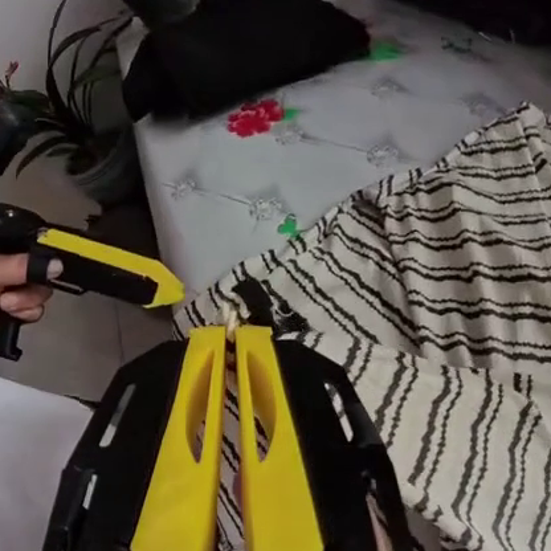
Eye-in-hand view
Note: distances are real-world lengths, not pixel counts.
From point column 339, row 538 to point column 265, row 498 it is 1.6 cm.
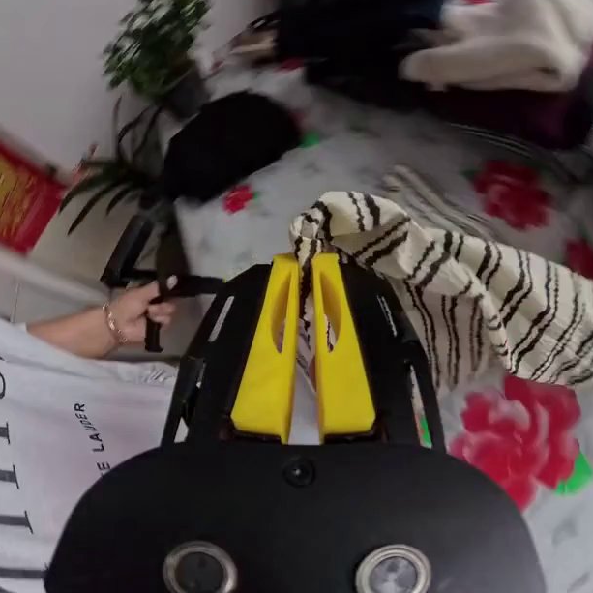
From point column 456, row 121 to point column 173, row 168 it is 60.0 cm.
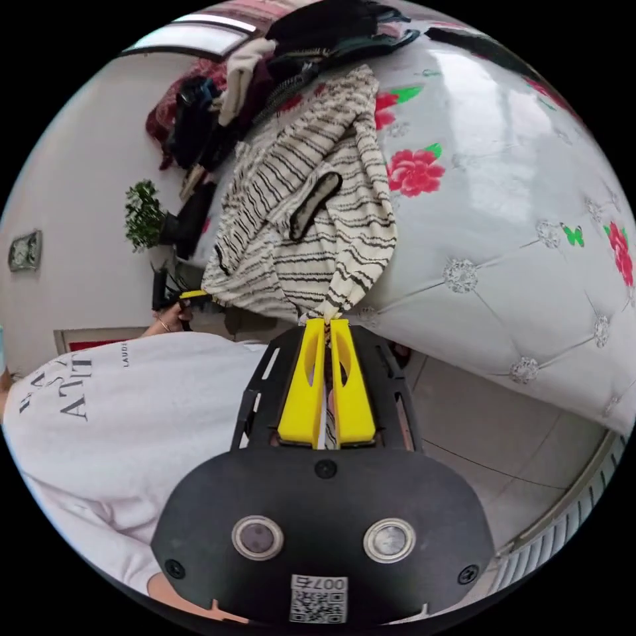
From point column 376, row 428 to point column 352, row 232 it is 20.3 cm.
